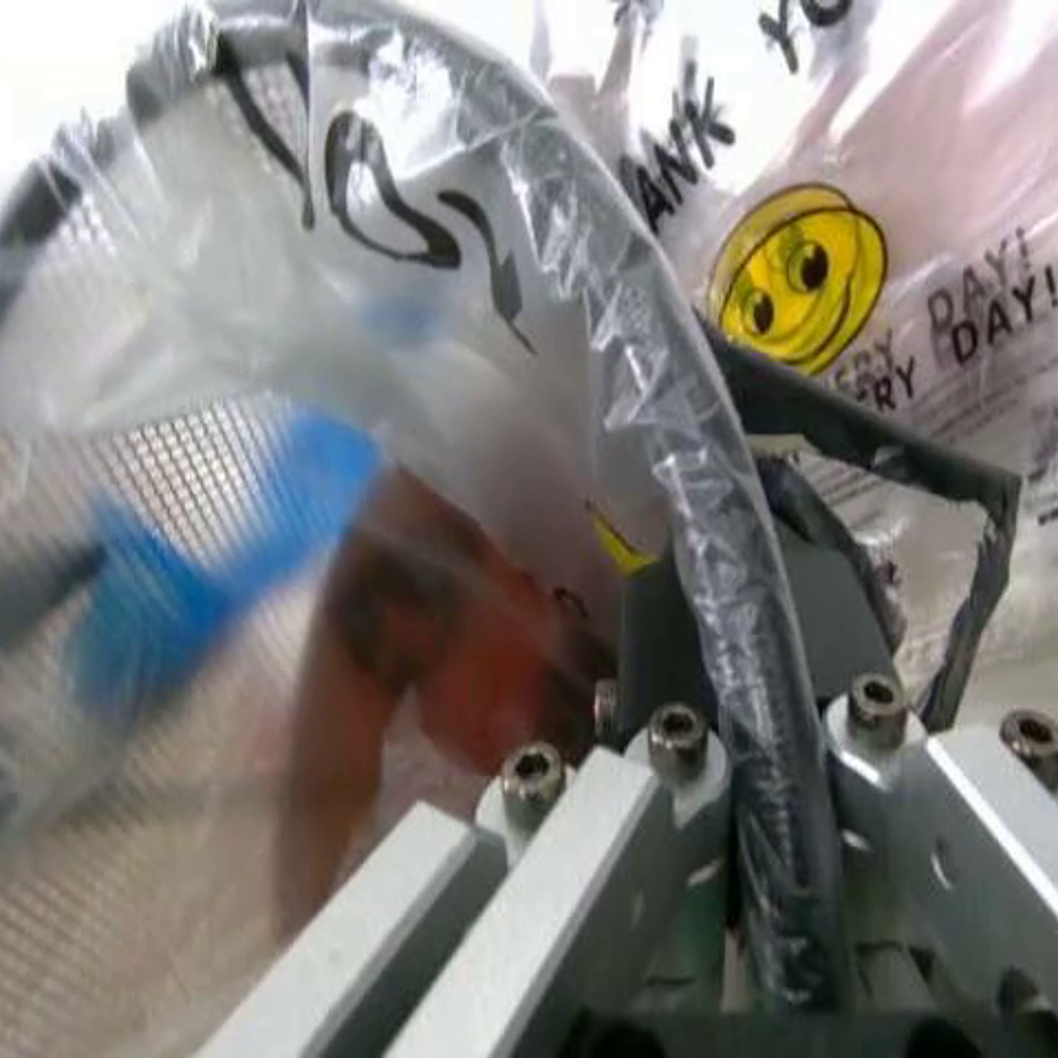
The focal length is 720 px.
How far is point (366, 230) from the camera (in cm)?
12.5
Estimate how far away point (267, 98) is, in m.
0.119
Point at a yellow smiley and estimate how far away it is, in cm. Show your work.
Location: (801, 270)
Endpoints: (728, 236), (872, 308)
Span in the image = √((872 - 728)² + (308 - 236)²) = 161 px
Real span ≈ 8.1 cm
Distance = focal length · real span / span in the image = 720 · 8.1 / 161 = 36.2 cm
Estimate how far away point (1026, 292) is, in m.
0.309
